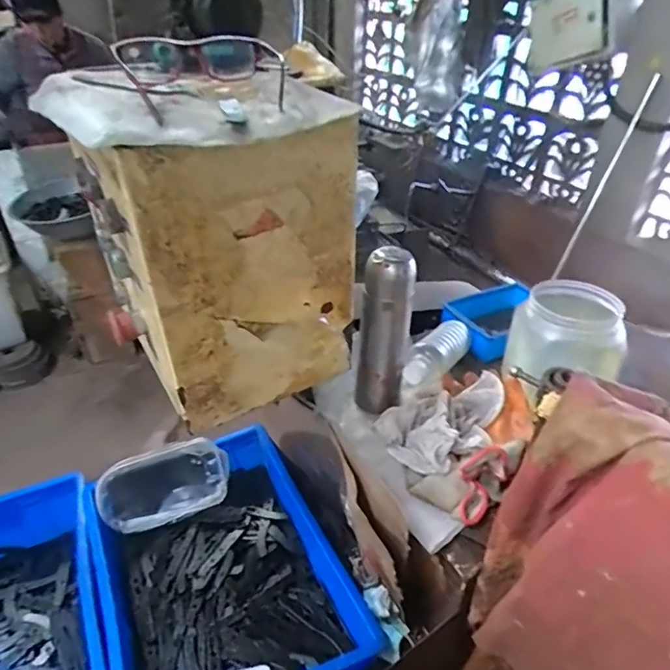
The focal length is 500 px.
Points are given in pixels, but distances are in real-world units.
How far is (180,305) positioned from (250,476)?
1.727ft

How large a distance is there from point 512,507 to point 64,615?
651mm

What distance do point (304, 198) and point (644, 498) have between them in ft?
1.22

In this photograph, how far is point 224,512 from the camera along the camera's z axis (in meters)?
0.82

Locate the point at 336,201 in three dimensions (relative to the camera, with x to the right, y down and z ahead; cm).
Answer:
(0.2, -12.2, 46.0)

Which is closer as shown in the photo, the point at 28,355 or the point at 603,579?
the point at 603,579

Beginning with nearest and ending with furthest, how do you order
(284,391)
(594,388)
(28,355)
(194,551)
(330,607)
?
(594,388), (284,391), (330,607), (194,551), (28,355)

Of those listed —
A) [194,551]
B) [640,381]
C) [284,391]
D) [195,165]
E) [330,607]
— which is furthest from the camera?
[640,381]

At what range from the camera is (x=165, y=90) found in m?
0.46

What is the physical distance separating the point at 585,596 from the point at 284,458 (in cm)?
57.1

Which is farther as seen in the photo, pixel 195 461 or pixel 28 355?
pixel 28 355

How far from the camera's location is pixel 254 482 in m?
0.87

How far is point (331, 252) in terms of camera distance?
489 millimetres

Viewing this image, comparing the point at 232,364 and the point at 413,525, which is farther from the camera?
the point at 413,525

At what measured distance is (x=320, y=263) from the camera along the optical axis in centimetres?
48.8

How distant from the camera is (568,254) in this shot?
7.830 ft

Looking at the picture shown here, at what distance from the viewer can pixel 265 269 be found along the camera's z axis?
45.5 centimetres

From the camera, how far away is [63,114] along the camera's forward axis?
460 mm

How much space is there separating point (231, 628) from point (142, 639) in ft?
0.38

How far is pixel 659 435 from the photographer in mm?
422

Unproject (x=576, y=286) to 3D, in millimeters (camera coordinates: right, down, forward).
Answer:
(352, -71, 734)

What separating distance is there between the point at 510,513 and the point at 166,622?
48.8 centimetres

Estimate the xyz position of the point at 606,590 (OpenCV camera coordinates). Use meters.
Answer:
(0.215, 0.203, 0.399)
